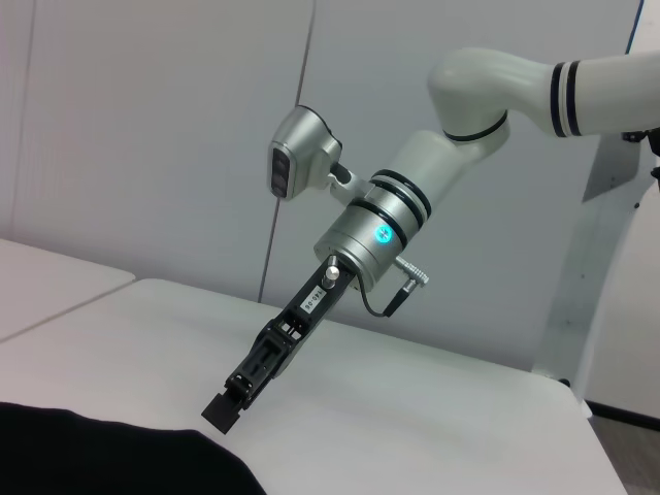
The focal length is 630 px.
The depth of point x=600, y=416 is 219.3 cm.
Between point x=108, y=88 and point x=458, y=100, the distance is 53.1 cm.
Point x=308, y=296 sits 44.9 cm from the camera.
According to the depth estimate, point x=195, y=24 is 80.9 cm from the camera.
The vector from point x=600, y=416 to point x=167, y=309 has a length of 190.8 cm.
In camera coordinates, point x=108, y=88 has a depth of 84.0 cm.
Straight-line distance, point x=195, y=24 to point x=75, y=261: 35.4 cm.
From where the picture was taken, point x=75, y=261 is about 86.0 cm away.
